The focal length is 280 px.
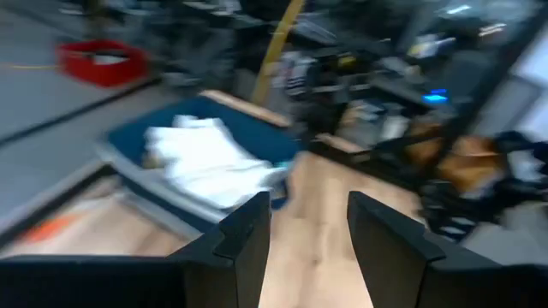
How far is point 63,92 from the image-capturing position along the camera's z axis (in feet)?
6.132

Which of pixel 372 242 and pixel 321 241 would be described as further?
pixel 321 241

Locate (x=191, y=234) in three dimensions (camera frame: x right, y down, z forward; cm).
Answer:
(-14.5, 13.3, 47.1)

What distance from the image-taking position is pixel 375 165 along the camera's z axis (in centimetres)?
86.0

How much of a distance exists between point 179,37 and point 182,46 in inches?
3.17

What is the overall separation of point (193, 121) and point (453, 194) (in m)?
0.735

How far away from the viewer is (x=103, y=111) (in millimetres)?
1846

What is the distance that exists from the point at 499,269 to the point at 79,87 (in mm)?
2482

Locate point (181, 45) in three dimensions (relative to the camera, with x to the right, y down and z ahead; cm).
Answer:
(-79.0, -91.9, 228.4)

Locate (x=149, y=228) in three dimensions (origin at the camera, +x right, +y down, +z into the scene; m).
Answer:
(-0.210, 0.119, 0.456)

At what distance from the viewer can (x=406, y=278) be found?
6.4 centimetres

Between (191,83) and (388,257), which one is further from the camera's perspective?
(191,83)

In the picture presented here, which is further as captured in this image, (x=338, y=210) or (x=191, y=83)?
(x=191, y=83)

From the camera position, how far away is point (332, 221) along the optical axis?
0.613m

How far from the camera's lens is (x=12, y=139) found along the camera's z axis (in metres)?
1.423

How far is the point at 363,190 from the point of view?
2.463 ft

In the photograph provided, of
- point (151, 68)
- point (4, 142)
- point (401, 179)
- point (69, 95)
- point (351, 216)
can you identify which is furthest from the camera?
point (151, 68)

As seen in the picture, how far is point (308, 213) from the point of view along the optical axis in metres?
0.607

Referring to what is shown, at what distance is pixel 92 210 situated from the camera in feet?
1.468

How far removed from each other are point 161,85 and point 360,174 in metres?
2.116

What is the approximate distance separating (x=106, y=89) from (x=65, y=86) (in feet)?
0.821

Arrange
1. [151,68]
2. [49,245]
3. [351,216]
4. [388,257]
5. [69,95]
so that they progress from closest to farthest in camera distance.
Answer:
[388,257]
[351,216]
[49,245]
[69,95]
[151,68]

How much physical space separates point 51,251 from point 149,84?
223.9 cm
